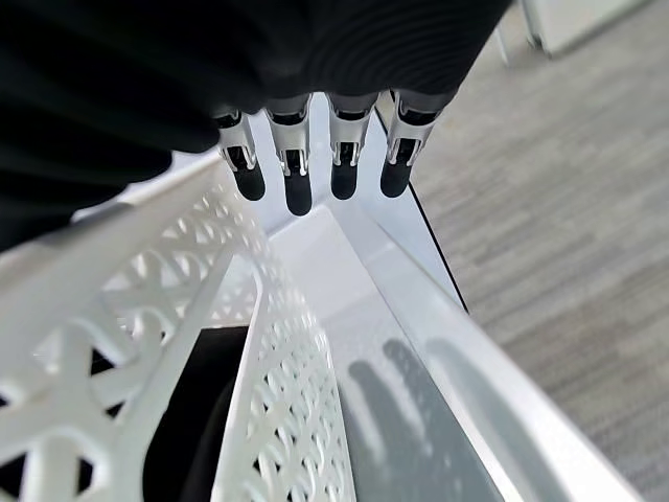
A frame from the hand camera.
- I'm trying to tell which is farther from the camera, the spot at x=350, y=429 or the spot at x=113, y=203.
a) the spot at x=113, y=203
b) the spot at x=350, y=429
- b
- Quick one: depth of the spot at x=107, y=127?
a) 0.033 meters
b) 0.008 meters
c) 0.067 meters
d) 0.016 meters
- c
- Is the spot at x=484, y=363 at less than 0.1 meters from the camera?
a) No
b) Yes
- a
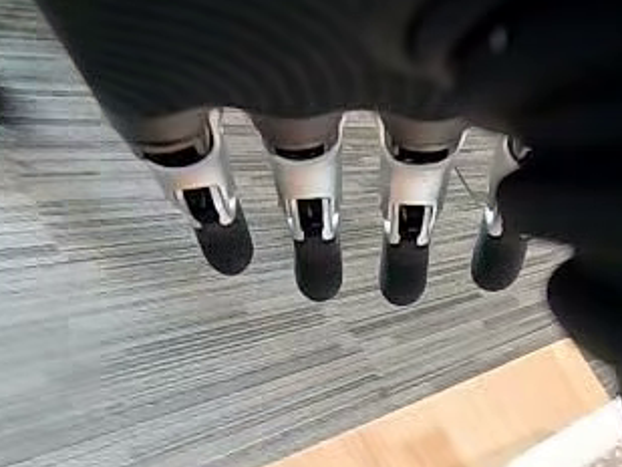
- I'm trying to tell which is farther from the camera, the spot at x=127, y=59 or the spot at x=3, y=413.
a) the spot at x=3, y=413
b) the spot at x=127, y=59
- a
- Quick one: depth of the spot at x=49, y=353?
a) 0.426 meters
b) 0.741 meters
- b
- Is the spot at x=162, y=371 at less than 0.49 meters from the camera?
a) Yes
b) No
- b
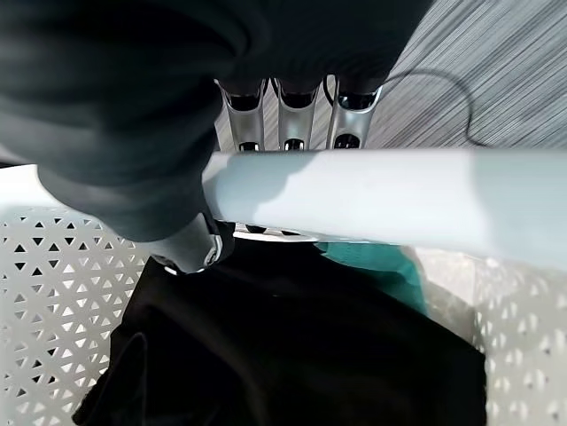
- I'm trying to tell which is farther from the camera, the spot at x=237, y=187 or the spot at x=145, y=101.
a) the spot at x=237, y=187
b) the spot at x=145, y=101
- a
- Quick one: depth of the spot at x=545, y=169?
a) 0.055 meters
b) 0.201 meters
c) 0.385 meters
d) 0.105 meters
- a
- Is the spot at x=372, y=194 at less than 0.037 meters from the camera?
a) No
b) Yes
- a
